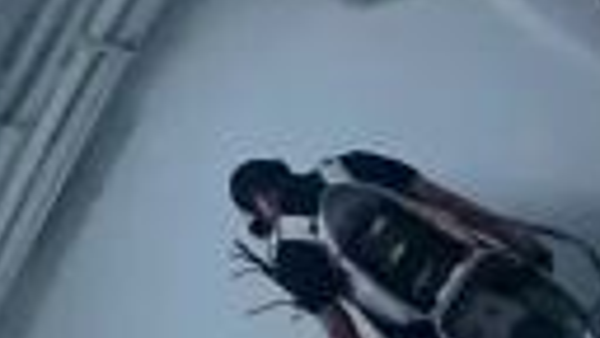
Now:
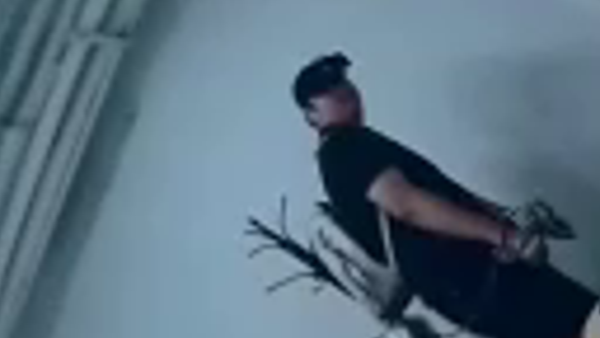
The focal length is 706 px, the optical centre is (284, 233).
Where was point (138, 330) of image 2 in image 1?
out of view
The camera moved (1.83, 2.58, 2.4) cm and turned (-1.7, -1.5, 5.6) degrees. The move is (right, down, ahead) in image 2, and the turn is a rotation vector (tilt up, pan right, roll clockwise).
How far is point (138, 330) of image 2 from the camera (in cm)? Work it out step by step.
Match in image 1: out of view, so can't triangulate
Estimated depth ≈ 377.0 cm
